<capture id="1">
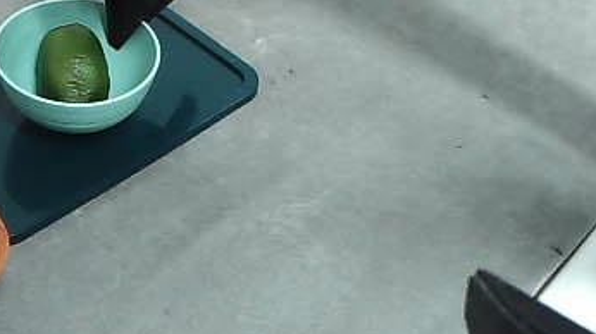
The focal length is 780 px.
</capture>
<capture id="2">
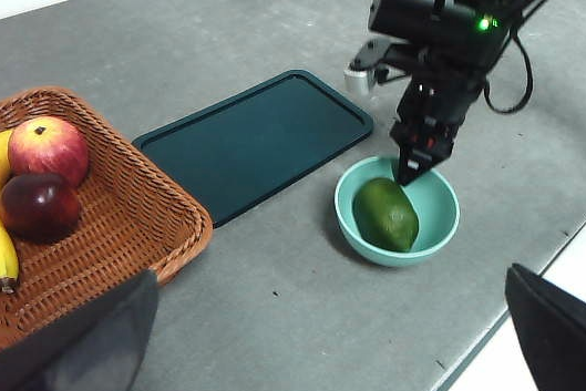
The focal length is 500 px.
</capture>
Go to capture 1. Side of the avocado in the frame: left.
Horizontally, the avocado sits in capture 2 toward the right.
